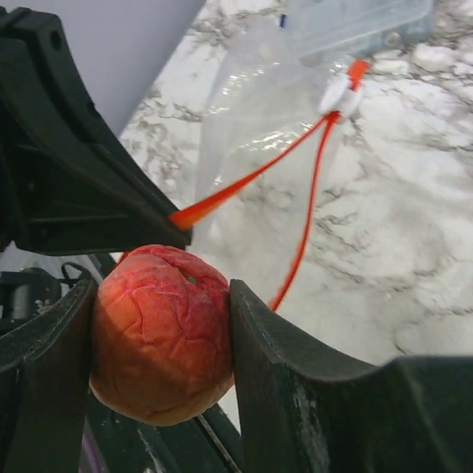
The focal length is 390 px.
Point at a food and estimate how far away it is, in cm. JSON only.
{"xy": [161, 322], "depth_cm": 12.0}
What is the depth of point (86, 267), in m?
0.583
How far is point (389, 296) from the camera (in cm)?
29.7
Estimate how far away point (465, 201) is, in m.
0.284
